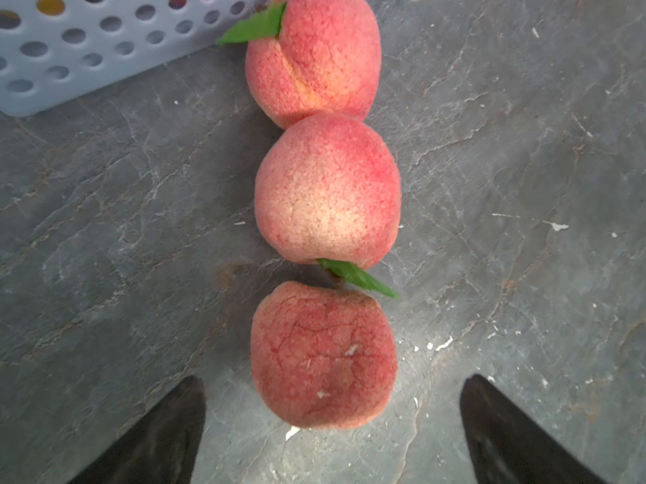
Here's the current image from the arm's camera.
### How wide is the pink-red peach at (x=326, y=194), for grasping purposes?
A) 11.7 centimeters
B) 3.0 centimeters
C) 5.9 centimeters
D) 23.0 centimeters
C

### gripper aperture needed for the cracked pink peach at (x=323, y=348)?
A) 6.3 centimeters
B) 3.5 centimeters
A

